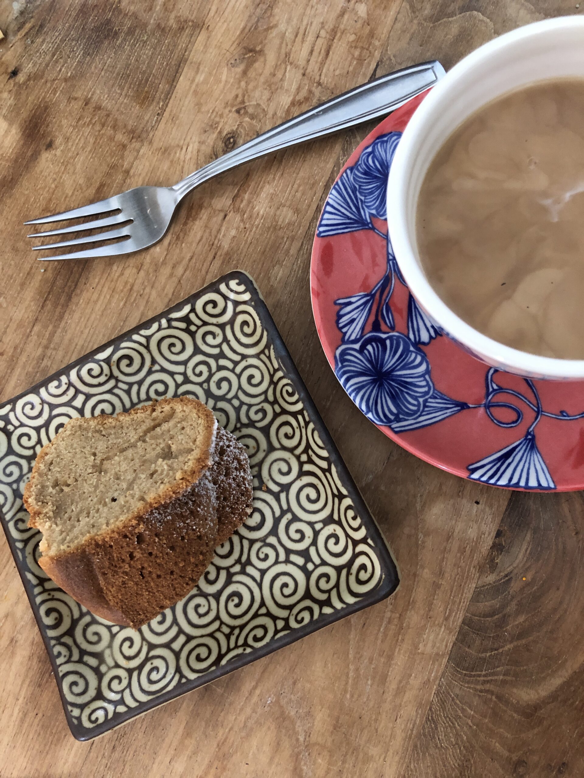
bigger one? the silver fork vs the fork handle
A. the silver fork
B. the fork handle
A
